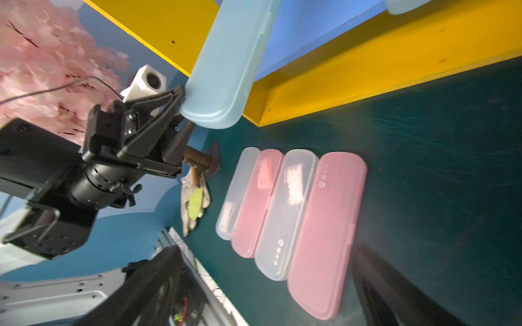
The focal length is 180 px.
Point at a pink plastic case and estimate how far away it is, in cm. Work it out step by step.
Location: (321, 255)
Edge pixels: (301, 229), (352, 239)
Span in the image = √((352 - 301)² + (239 - 229)²) = 52 px
Physical span ≈ 7.7 cm
Depth = focal length · physical span / span in the image = 180 · 7.7 / 52 = 26.7 cm
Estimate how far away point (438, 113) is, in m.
0.246
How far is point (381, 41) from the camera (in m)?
0.340
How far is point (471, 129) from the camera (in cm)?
21.7
